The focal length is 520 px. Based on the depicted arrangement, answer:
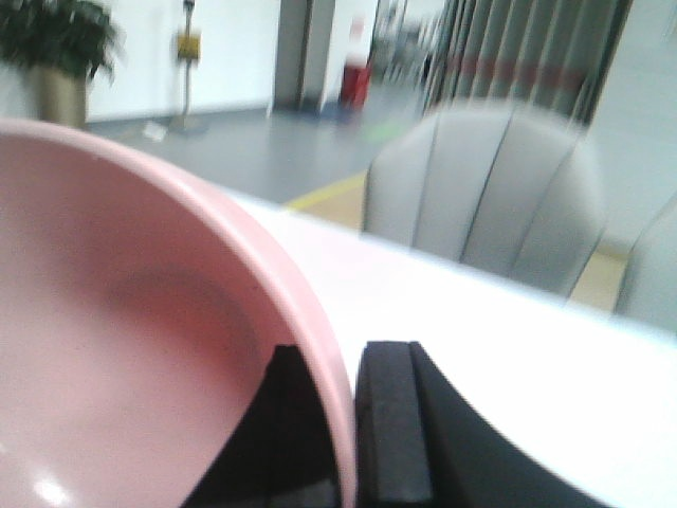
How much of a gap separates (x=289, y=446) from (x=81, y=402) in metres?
0.093

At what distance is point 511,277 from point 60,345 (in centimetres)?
106.3

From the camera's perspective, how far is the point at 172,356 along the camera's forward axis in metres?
0.150

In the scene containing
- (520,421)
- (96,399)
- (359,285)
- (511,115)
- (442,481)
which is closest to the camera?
(442,481)

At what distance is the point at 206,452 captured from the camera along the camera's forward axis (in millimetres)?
147

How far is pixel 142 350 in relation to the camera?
150 millimetres

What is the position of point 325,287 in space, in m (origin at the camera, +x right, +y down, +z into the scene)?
(-0.012, 0.054, 0.621)

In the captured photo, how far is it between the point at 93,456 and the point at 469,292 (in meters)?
0.563

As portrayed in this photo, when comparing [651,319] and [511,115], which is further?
[511,115]

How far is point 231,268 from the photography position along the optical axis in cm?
13.3

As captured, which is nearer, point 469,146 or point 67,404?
point 67,404

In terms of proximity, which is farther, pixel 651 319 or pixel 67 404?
pixel 651 319

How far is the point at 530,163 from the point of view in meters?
1.090

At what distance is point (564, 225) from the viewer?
3.287 feet

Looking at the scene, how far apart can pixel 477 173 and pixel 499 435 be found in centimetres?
112.4

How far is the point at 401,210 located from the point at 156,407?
1.038m

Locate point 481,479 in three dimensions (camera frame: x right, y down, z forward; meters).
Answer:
(0.019, 0.031, 0.069)

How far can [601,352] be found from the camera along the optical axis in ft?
1.869

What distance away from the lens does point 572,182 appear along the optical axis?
3.318 feet

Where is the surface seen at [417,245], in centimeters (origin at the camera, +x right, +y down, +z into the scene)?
(18.9, 0.7, 120.2)

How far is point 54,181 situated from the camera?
0.122m

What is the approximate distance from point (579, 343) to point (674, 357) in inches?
4.17

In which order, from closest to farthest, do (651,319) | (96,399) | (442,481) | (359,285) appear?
(442,481) < (96,399) < (359,285) < (651,319)
